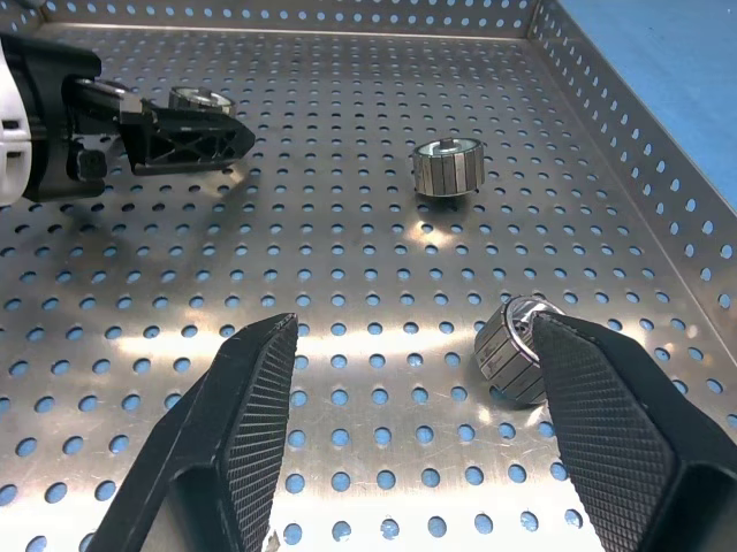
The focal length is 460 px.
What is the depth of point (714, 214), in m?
0.21
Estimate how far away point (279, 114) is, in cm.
30.8
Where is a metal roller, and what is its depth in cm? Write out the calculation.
Location: (449, 163)
Opposite edges: (414, 168), (483, 165)
Apparent span = √((483 − 414)² + (168 − 165)²) = 69 px
Physical span ≈ 3.6 cm
Distance from the camera = focal length × physical span ÷ apparent span = 460 × 3.6 ÷ 69 = 24.0 cm
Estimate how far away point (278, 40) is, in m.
0.38
